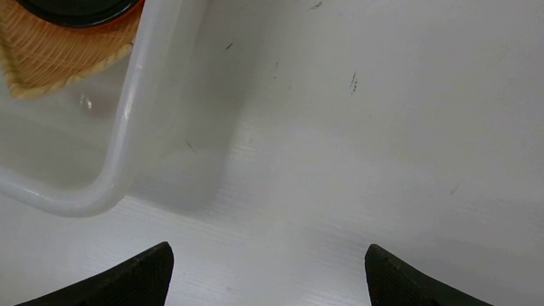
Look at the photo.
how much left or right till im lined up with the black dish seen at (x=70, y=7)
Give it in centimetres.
17.1 cm left
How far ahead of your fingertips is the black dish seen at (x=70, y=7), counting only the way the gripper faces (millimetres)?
230 mm
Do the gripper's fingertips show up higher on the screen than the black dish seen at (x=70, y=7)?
no
